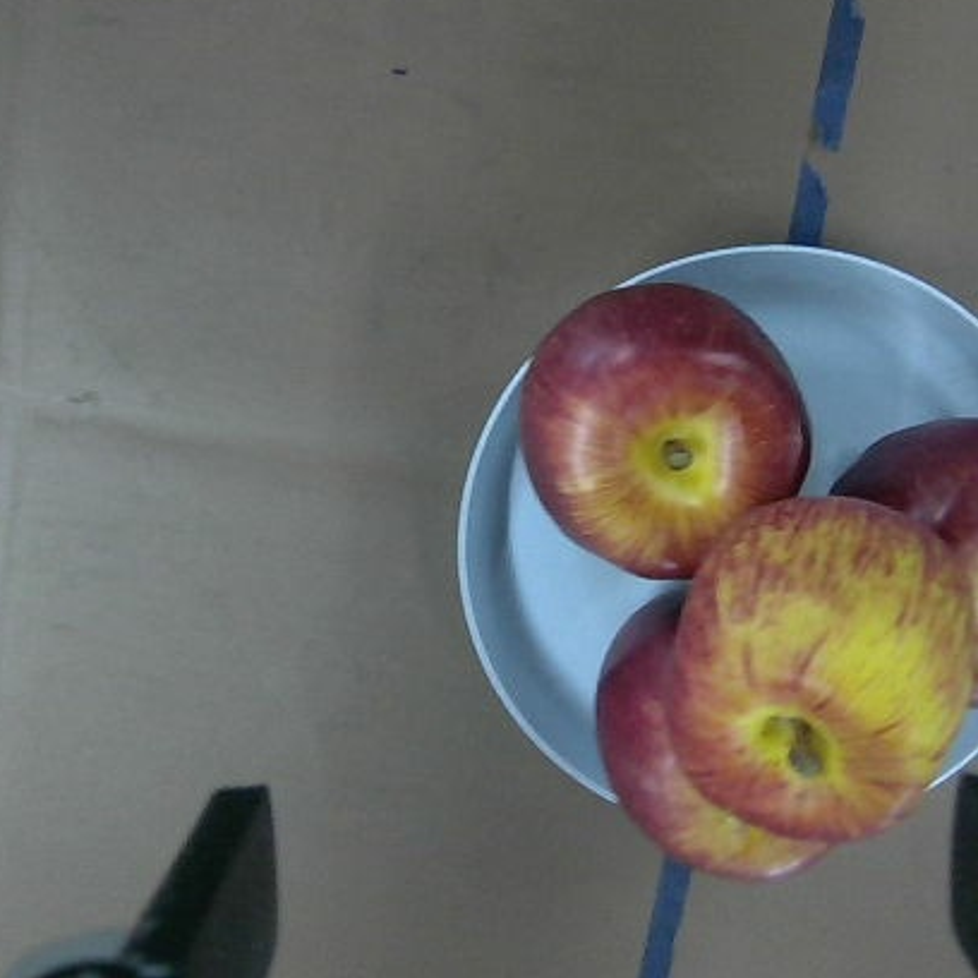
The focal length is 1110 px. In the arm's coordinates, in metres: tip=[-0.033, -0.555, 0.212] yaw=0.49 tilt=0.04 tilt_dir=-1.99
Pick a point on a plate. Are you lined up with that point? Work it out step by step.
Plate: at (885, 355)
Going straight down, the gripper lands at: (585, 516)
Error right in the image ≈ 0.092 m
Error up in the image ≈ 0.051 m
Image right, in the arm's axes = (cos(yaw), sin(yaw)) = (cos(0.49), sin(0.49)) = (0.882, 0.471)
Image up, in the arm's axes = (-sin(yaw), cos(yaw)) = (-0.471, 0.882)
Move = error right · image right + error up · image up = 0.092 · (0.882, 0.471) + 0.051 · (-0.471, 0.882) = (0.057, 0.088) m
New position = tip + move = (-0.033, -0.555) + (0.057, 0.088) = (0.024, -0.467) m
Distance to move = √(0.057² + 0.088²) = 0.105 m
Lined up (within 0.02 m)? 0.105 ≥ 0.02, so no
